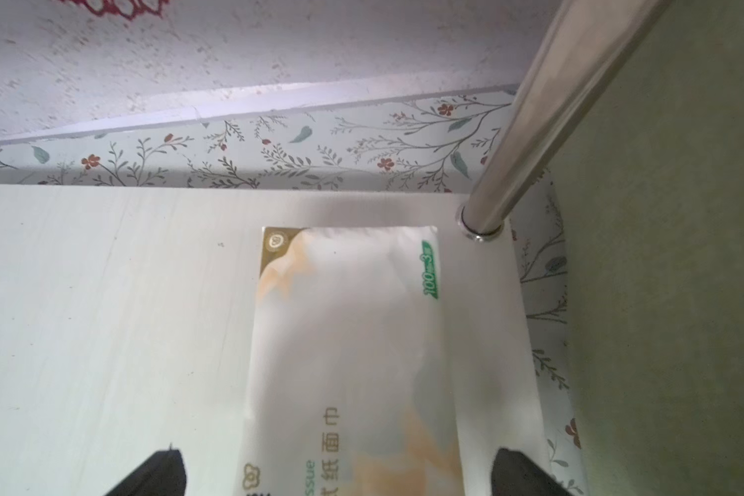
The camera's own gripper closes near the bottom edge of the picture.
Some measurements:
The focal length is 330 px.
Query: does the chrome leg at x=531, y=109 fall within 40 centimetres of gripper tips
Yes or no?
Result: yes
